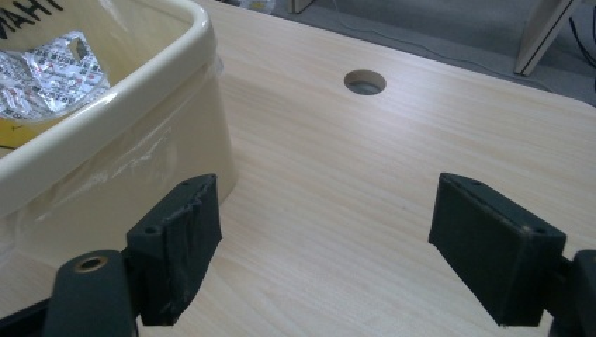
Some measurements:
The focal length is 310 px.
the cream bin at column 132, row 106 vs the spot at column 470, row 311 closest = cream bin at column 132, row 106
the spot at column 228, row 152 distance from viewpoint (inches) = 9.6
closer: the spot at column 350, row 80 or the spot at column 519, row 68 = spot at column 350, row 80
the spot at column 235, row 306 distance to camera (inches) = 8.6
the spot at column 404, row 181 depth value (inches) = 11.1
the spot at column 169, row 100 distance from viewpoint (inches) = 6.3
